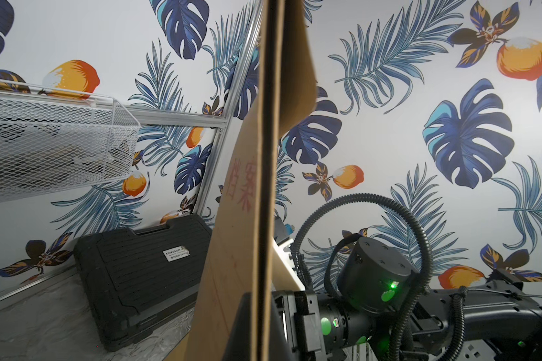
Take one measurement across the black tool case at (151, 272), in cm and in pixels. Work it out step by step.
Physical size ≈ 25.6 cm
Edges: (138, 230), (167, 321)
Size in the image = √((167 − 138)² + (321 − 230)²) = 96 px
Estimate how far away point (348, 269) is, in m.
0.242
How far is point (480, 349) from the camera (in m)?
0.281
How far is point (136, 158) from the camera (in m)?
0.608
